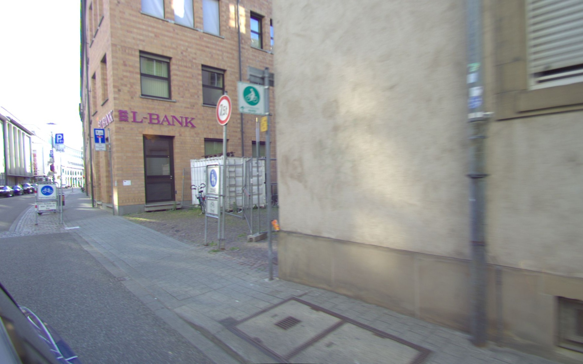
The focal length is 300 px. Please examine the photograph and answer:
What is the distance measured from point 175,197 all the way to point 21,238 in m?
6.46

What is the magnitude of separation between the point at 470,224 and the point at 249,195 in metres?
6.59

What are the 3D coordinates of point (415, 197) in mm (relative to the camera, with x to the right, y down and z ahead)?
(1246, 152, 2936)

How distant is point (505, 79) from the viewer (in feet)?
7.81

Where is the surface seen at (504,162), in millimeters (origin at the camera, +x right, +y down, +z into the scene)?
(1722, -144, 2402)

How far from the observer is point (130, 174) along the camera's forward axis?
13495mm

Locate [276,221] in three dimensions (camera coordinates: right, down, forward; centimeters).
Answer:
(-36, 133, 1024)

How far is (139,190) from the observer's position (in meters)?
13.7

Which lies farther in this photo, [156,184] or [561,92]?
[156,184]

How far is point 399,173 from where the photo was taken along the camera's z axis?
10.0 feet

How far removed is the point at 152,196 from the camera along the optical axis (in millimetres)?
14471

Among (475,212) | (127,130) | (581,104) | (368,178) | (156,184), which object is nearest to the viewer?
(581,104)

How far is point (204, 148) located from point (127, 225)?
5839 mm

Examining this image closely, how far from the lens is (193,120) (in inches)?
604

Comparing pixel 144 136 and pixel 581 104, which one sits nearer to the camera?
pixel 581 104

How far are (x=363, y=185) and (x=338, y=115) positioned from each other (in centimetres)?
86

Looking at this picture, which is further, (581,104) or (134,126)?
(134,126)

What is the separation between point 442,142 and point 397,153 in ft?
1.50

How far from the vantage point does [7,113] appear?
51.6 m

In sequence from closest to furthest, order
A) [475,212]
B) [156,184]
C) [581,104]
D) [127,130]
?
[581,104] < [475,212] < [127,130] < [156,184]

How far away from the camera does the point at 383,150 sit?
317 centimetres

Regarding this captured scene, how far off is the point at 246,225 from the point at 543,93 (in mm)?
8372

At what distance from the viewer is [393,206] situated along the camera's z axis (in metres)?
3.09
